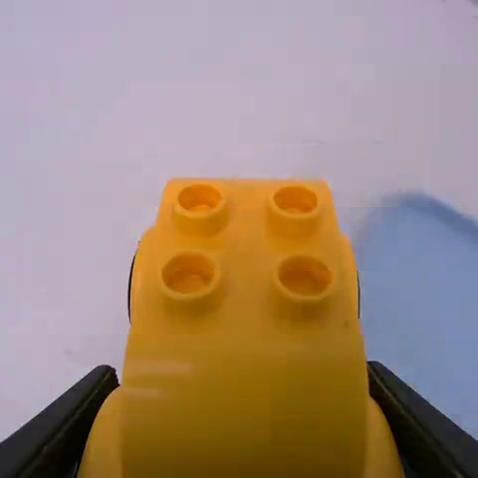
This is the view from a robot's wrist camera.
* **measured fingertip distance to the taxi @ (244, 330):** 4 cm
